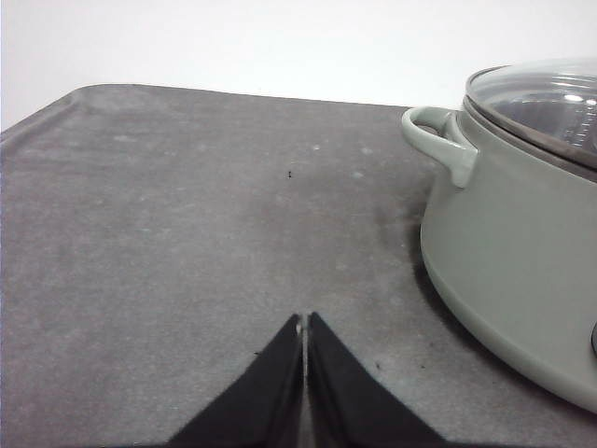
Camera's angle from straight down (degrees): 57 deg
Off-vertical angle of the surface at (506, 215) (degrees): 5 deg
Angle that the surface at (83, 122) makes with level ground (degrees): 0 deg
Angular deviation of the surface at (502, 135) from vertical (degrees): 25 deg
